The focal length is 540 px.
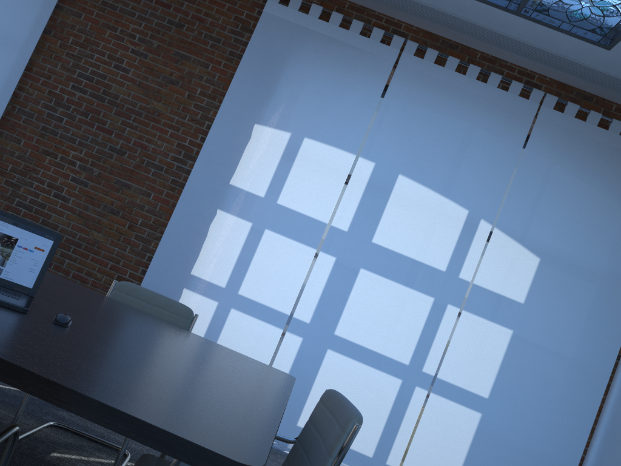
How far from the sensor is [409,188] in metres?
4.77

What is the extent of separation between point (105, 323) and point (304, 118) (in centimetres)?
310

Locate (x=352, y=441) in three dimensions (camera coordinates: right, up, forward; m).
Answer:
(0.14, -0.64, 1.84)

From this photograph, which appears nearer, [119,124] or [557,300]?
[557,300]

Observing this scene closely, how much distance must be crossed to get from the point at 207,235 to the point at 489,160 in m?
2.59

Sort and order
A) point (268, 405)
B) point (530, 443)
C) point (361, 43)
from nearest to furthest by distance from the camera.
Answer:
point (268, 405) → point (530, 443) → point (361, 43)

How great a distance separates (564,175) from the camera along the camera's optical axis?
15.6 feet

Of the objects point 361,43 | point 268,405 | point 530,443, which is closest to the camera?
point 268,405

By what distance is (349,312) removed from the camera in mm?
4664

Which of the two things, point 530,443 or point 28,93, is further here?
point 28,93

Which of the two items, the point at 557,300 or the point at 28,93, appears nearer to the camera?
the point at 557,300

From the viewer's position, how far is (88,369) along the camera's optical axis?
58.8 inches

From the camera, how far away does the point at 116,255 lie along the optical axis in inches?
190

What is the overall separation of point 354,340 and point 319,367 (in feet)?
1.26

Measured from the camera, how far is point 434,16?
475 cm

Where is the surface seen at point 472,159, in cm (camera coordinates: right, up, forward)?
(144, 84, 479)

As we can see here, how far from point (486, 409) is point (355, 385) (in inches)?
44.3

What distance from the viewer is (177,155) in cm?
492

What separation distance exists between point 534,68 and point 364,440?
12.0ft

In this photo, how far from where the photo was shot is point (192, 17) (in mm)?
5051

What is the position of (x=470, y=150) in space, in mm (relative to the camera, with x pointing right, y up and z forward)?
(1431, 924, 4792)

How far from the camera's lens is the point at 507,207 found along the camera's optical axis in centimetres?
474

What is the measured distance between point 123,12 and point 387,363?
13.3ft
